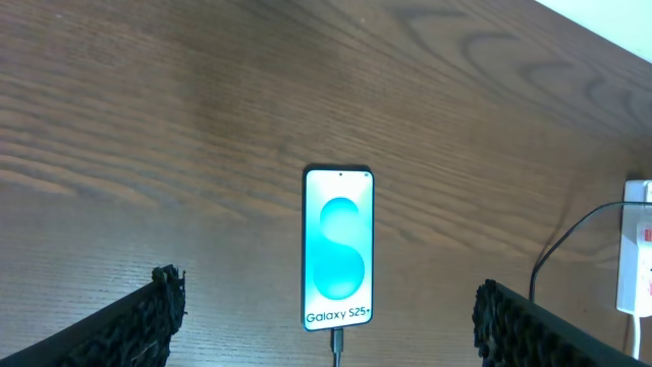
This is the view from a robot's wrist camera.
Q1. Measure how far the phone located at (338, 185) and the white adapter located at (635, 269) are from each other. Use inches.
A1. approximately 19.6 in

Q2. Whats the length of the phone
Use inches.
A2. approximately 6.3 in

Q3. Which is at a greater distance from the camera, the phone or the white adapter?
A3. the white adapter

